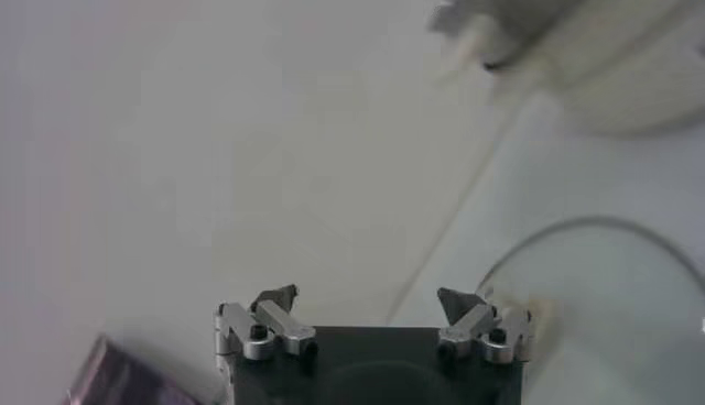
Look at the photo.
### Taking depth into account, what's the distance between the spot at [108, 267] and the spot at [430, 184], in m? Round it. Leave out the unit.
0.61

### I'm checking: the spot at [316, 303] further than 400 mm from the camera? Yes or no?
Yes.

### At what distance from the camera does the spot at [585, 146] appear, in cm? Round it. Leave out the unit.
40

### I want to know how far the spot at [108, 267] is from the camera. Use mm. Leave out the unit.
662

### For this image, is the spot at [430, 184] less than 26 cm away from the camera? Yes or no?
No.

